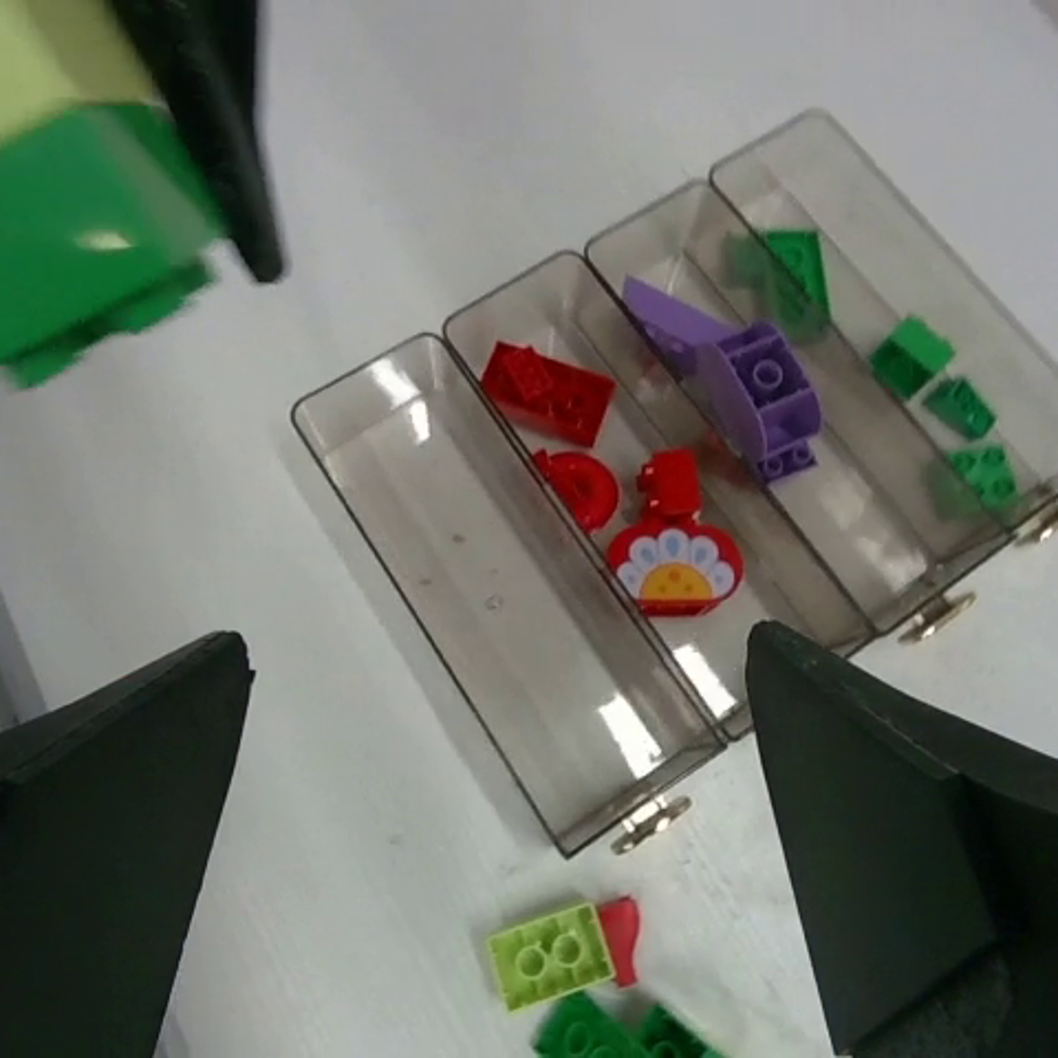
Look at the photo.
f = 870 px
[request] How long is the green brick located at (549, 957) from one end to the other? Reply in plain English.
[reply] It measures roughly 4.8 centimeters.
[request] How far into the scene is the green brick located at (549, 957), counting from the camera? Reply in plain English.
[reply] Approximately 36.9 centimeters.
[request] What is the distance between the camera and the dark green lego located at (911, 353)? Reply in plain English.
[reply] Looks like 44.4 centimeters.
